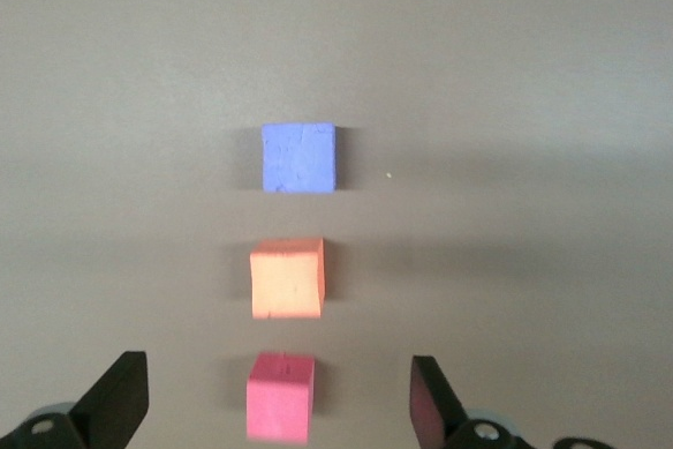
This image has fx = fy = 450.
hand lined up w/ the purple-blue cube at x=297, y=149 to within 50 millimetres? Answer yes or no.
No
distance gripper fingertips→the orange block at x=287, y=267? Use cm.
About 23.6 centimetres from the orange block at x=287, y=267.
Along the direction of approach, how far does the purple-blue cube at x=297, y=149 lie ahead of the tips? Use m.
Close to 0.227 metres.
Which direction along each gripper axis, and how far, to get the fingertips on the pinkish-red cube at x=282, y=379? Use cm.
The TCP reaches the pinkish-red cube at x=282, y=379 after a tool-frame translation of 1.4 centimetres left, 12.3 centimetres down and 25.9 centimetres forward.
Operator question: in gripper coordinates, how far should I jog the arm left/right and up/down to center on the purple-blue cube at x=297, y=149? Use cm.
The gripper should go 0.1 centimetres right and 9.6 centimetres up.
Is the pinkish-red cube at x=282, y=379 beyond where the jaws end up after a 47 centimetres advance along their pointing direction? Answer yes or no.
No
